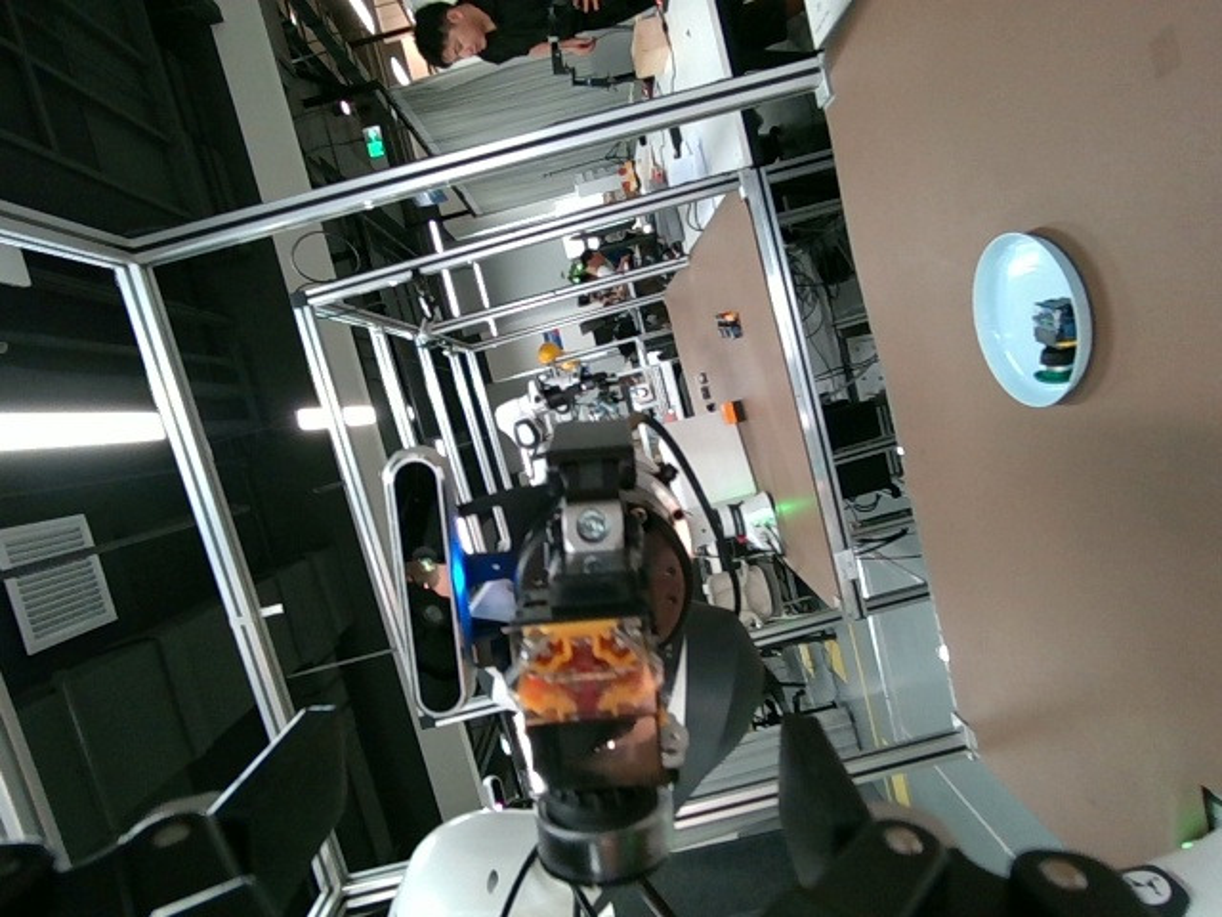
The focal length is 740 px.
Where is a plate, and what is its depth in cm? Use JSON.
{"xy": [1024, 272], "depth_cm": 75.3}
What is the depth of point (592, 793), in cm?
17.9
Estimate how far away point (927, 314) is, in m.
1.028
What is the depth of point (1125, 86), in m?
0.582
